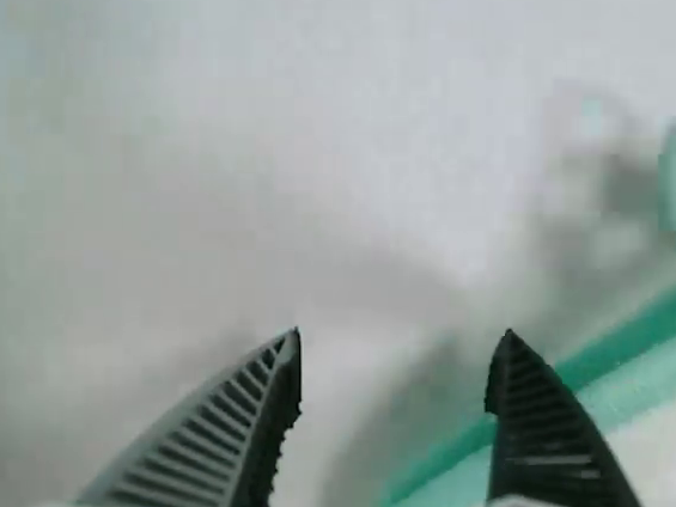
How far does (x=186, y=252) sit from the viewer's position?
0.145 metres

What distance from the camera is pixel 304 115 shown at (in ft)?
0.467

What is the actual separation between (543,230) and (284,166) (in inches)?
2.76

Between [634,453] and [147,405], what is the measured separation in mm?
131

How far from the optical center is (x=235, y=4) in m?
0.141

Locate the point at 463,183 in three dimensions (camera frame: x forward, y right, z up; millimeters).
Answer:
(142, 33, 18)

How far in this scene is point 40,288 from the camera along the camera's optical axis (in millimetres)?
147

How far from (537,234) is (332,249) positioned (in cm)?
5.4

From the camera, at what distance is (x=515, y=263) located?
0.142m

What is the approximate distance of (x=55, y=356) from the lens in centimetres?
14.8

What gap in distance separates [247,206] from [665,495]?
0.135 metres

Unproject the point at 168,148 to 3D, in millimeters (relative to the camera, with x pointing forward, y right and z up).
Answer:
(143, -45, 28)

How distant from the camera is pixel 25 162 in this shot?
5.73 inches

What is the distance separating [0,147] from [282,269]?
8.3 cm

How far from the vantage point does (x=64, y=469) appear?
15.1cm

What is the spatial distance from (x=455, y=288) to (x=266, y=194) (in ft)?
0.183

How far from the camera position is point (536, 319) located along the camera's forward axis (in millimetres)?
144

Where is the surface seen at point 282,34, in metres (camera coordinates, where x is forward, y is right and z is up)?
(0.141, -0.014, 0.058)
